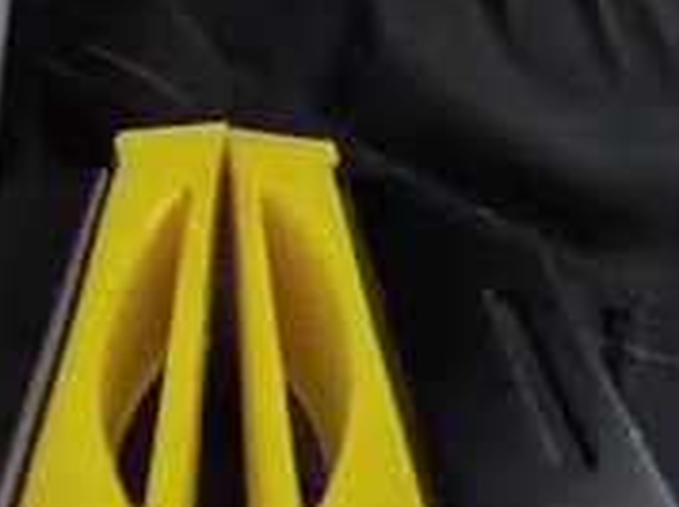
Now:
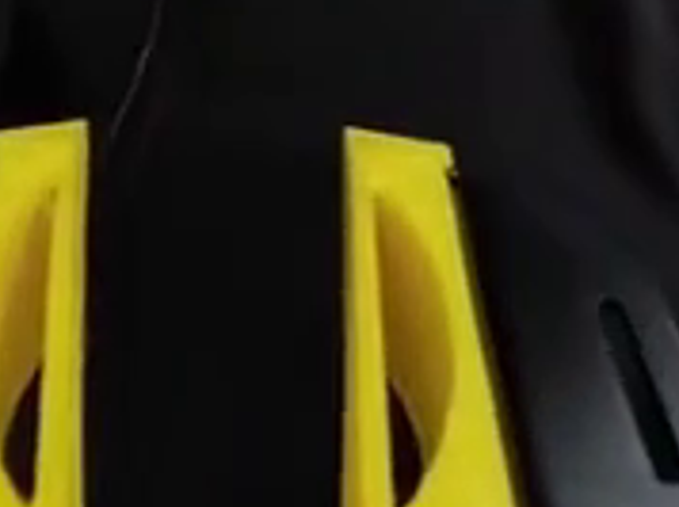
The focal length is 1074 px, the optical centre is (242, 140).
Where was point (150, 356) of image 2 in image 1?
out of view
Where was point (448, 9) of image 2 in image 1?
out of view
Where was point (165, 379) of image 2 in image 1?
out of view
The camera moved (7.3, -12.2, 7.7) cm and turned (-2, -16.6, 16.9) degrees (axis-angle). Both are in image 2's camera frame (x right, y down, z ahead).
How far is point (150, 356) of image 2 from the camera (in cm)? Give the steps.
In image 1: out of view, so can't triangulate
Estimated depth ≈ 21.8 cm
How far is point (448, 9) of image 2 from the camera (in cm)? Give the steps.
In image 1: out of view, so can't triangulate
Estimated depth ≈ 27.0 cm
